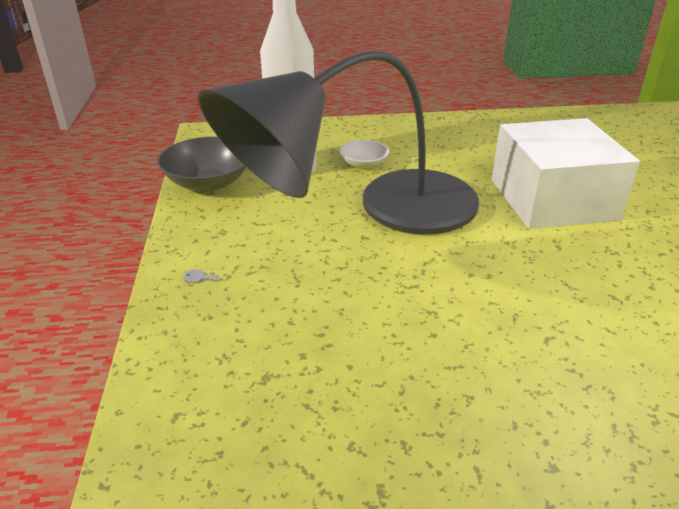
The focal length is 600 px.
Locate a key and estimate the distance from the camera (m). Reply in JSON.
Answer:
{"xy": [199, 276], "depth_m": 0.732}

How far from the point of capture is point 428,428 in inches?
21.70

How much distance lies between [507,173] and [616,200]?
0.150 meters

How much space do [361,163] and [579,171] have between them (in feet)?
1.053

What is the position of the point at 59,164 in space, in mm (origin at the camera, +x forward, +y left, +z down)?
(2498, 1157, -374)

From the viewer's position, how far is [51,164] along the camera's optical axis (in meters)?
2.499

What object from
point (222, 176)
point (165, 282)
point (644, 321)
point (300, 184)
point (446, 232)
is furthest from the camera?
point (222, 176)

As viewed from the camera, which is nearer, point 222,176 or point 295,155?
point 295,155

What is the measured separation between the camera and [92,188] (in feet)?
7.638

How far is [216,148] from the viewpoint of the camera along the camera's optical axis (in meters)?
0.967

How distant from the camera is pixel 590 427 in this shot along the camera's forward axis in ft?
1.807

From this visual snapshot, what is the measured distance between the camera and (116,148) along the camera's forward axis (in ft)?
8.572

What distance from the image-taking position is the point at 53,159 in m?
2.537

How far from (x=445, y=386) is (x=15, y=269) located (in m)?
1.734

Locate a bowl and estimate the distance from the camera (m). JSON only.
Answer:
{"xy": [364, 153], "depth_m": 0.997}

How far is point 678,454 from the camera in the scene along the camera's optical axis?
527mm

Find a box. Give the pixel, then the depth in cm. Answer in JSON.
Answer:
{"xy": [563, 172], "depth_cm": 77.4}

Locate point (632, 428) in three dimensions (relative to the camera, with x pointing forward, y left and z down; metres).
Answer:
(0.550, -0.267, 0.159)

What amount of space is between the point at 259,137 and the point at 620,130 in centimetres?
73.4

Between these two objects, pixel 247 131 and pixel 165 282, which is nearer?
pixel 247 131
